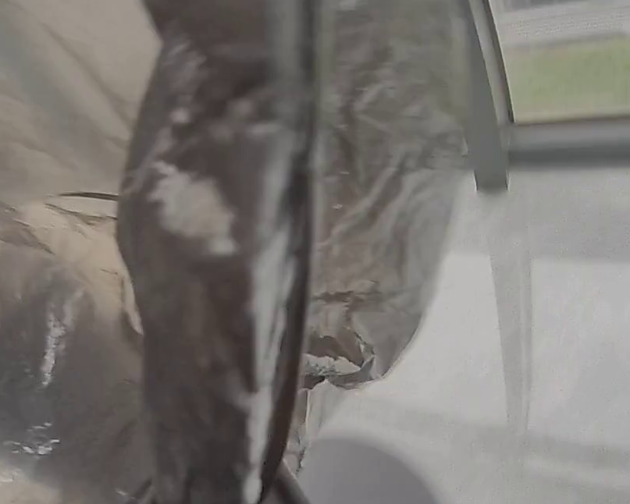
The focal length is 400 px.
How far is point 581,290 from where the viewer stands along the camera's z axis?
59.5cm

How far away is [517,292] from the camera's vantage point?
2.107ft

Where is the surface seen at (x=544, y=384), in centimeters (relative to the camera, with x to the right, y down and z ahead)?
(32.1, 18.3, 53.8)

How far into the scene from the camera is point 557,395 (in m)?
0.521

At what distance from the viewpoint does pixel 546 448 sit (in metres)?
0.486

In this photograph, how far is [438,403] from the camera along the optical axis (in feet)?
1.916

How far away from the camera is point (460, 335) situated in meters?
0.638

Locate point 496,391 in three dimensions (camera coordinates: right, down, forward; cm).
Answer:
(26.0, 19.6, 56.2)

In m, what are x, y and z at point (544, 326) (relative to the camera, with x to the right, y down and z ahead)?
(0.344, 0.113, 0.588)

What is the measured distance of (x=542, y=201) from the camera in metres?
0.728

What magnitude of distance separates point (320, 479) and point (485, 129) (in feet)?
2.129

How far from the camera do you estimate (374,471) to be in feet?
1.814

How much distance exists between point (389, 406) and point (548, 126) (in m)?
0.610

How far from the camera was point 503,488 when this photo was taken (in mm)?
477
